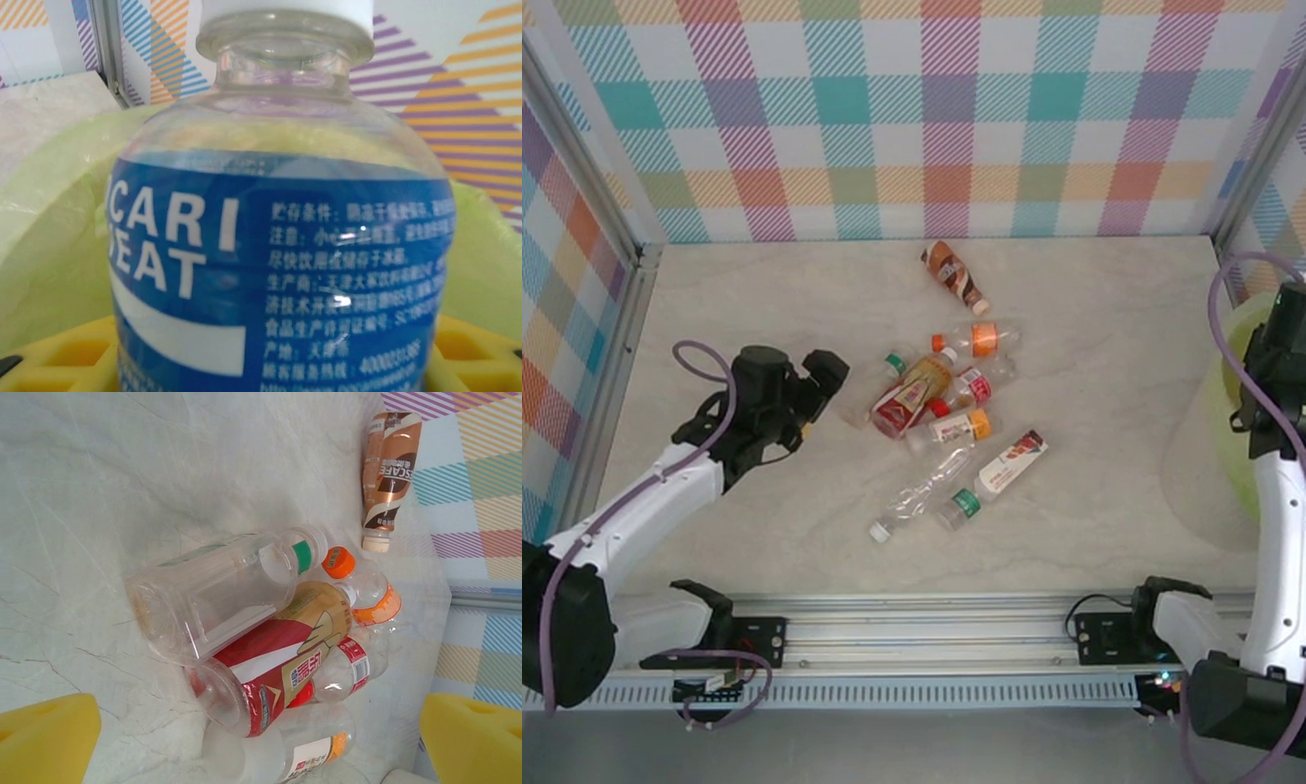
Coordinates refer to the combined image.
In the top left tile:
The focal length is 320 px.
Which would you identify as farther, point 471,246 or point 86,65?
point 86,65

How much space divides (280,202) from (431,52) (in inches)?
7.42

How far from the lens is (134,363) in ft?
0.186

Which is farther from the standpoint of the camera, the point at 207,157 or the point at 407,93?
the point at 407,93

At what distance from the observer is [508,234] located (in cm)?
16.7

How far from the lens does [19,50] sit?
48.5 cm

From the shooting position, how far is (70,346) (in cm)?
6.6

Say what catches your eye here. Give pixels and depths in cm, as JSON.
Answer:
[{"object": "round yellow-green bin", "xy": [49, 220], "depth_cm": 11.9}]

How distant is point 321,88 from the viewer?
75 mm

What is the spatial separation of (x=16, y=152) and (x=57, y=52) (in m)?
0.191

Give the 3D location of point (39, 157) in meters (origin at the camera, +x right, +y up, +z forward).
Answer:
(-0.085, 0.015, 0.124)

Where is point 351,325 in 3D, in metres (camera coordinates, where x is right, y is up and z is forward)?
(0.015, -0.020, 0.050)

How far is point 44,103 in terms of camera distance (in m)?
0.500

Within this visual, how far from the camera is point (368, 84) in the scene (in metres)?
0.225

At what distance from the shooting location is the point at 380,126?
0.222 feet

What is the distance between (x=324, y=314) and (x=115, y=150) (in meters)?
0.120

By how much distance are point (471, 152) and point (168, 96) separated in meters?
0.419

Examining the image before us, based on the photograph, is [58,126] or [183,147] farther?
[58,126]
